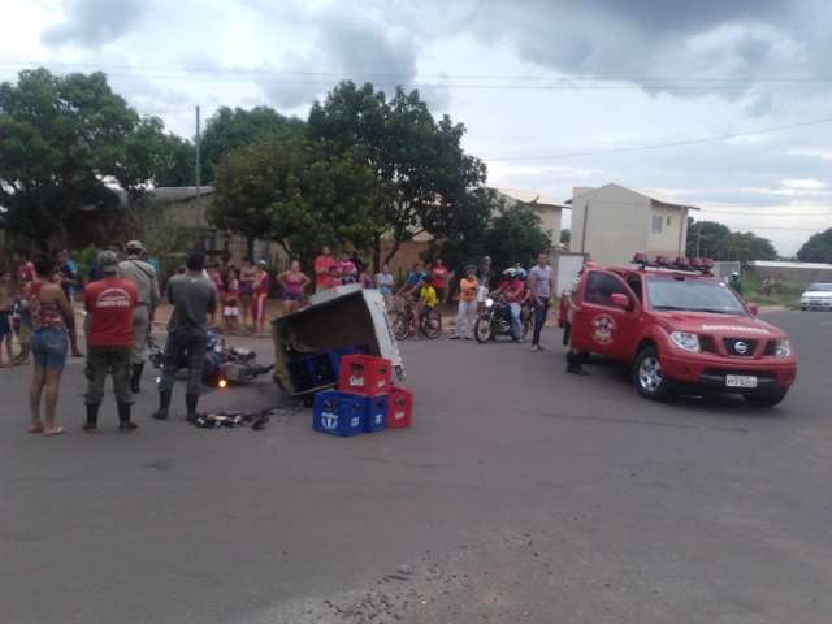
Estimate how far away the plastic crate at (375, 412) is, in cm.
853.1
